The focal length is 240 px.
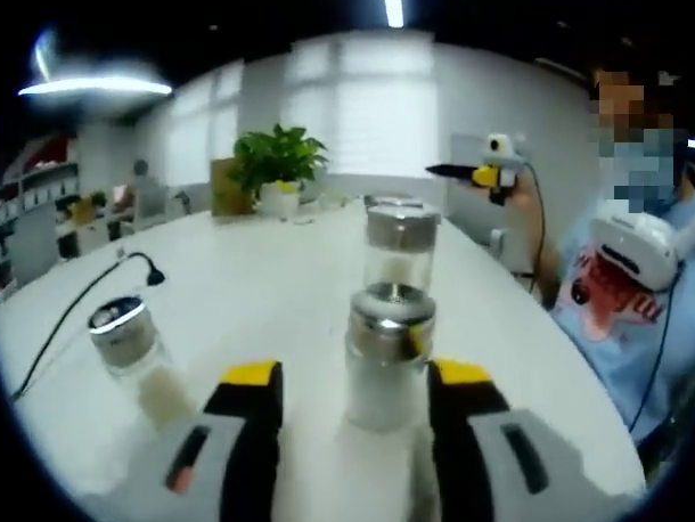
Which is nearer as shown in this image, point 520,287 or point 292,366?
point 292,366

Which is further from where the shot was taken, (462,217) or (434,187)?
(434,187)

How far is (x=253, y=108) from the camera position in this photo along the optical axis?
235.3 cm

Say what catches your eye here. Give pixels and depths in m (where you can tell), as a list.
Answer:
- blue shirt (623,318)
- potted plant (277,157): 0.808 m
- white table (247,274): 0.368 m
- glass seasoning bottle (387,369)
- black cable (155,277)

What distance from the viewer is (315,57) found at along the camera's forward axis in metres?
1.989

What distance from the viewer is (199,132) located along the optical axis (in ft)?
8.614

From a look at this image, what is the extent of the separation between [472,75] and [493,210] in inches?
61.64

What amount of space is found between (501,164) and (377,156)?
6.920ft

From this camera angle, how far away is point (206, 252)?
1.541ft

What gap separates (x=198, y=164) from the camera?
9.149 ft

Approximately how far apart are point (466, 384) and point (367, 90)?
105.89 inches

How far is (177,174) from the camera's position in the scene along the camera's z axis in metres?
2.941

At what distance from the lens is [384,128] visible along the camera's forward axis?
2.139 metres

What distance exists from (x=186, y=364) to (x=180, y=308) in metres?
0.117

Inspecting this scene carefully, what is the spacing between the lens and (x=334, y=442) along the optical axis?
0.118 meters

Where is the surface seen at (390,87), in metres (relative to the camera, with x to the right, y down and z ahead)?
(0.426, -1.810, 1.971)

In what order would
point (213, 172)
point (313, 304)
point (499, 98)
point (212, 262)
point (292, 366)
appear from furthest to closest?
1. point (499, 98)
2. point (213, 172)
3. point (212, 262)
4. point (313, 304)
5. point (292, 366)

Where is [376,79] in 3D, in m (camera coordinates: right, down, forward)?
(0.286, -1.918, 1.967)
